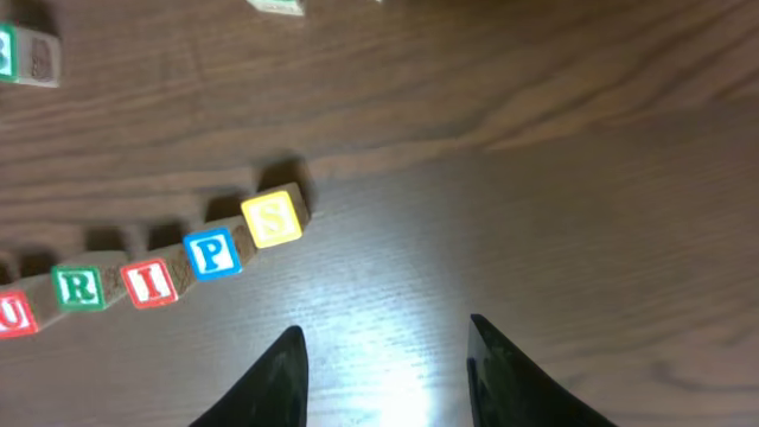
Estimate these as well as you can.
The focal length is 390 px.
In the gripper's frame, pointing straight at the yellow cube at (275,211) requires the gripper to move down.
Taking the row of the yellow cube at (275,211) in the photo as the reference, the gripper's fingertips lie below it.
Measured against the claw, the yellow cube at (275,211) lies left.
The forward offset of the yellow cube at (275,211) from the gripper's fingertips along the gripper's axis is 137 mm.
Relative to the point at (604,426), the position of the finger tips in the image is higher.
